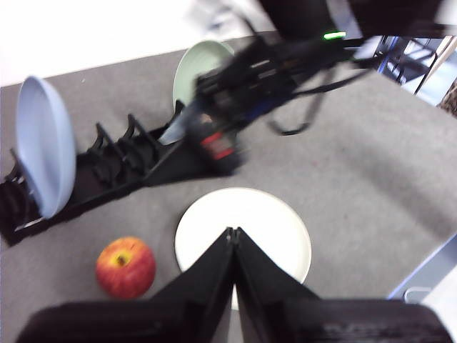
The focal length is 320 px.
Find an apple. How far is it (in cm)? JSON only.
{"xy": [127, 267], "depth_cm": 39.3}
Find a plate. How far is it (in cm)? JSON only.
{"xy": [275, 229], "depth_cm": 52.9}
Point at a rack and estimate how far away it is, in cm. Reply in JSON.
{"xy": [107, 171], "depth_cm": 54.5}
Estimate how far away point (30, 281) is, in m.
0.43
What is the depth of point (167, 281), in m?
0.45
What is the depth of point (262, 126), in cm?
72.4
